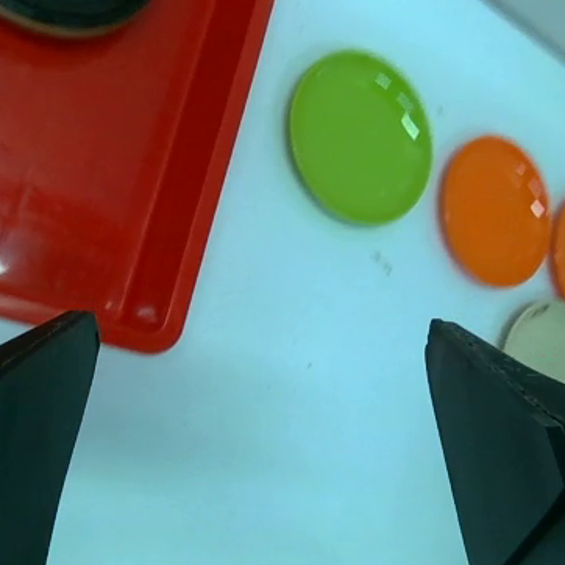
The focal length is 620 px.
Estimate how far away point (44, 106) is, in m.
0.404
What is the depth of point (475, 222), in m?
0.595
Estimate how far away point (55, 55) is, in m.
0.410
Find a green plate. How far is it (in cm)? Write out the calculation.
Location: (361, 136)
Edge pixels: (360, 52), (360, 222)
Size in pixels = 222 - 52 = 170 px
Actual size ≈ 14.8 cm
Distance = focal length · actual size / size in pixels = 620 · 14.8 / 170 = 54.0 cm
